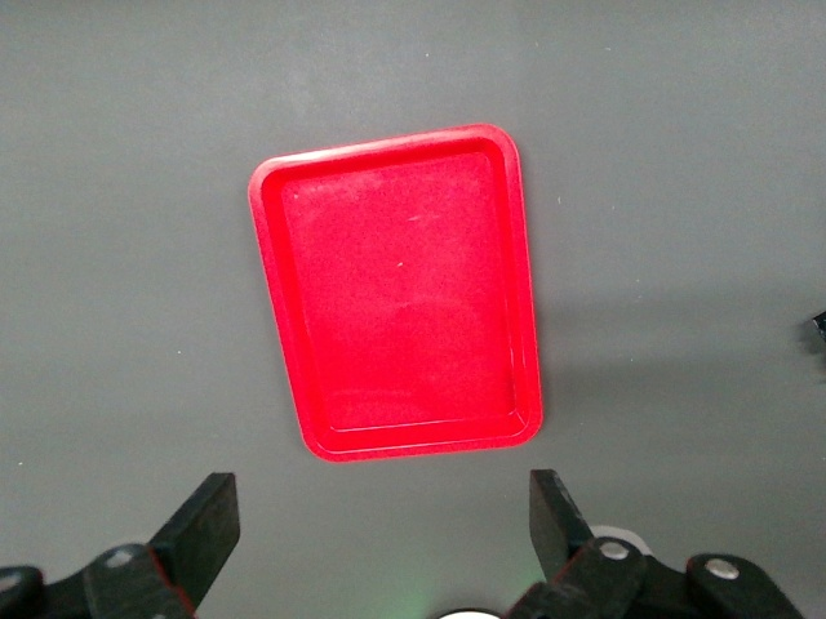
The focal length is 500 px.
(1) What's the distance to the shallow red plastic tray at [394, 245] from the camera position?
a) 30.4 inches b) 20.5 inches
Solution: b
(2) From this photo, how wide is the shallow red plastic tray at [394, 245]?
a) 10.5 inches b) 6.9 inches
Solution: a
